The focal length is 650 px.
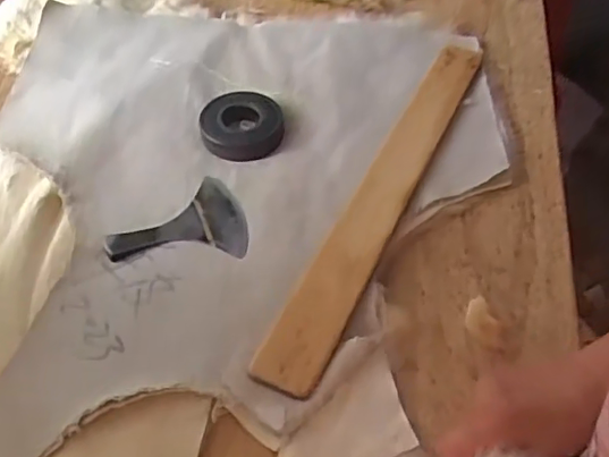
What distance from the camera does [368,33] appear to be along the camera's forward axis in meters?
0.814

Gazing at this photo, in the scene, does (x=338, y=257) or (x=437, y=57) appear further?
(x=437, y=57)

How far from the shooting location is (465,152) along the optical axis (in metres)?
0.671

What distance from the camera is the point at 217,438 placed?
1.571 feet

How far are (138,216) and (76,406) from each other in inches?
7.83

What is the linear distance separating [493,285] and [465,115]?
0.705ft

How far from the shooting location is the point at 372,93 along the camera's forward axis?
74.7cm

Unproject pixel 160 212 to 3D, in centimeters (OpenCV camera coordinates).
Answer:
(-13.9, -1.5, 62.3)

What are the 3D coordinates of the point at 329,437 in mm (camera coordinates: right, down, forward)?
(18, 154, 478)

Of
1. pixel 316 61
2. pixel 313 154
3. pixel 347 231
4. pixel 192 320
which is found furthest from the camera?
pixel 316 61

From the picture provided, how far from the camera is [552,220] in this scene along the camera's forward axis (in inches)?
24.85

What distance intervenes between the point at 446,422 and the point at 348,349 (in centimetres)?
9.3

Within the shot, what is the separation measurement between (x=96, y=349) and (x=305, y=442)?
0.597 ft

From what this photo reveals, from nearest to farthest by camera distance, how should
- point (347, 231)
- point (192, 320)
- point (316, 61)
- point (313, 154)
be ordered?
1. point (192, 320)
2. point (347, 231)
3. point (313, 154)
4. point (316, 61)

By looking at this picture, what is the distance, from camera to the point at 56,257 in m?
0.577

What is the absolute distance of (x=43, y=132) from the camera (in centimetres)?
66.6

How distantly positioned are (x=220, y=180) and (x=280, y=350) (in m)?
0.213

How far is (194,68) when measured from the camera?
73.9cm

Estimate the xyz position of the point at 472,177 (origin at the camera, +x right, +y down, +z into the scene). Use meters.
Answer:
(0.169, -0.051, 0.649)

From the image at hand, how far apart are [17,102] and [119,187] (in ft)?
0.588

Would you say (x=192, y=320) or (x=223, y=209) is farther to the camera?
(x=223, y=209)

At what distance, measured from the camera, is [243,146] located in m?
0.656
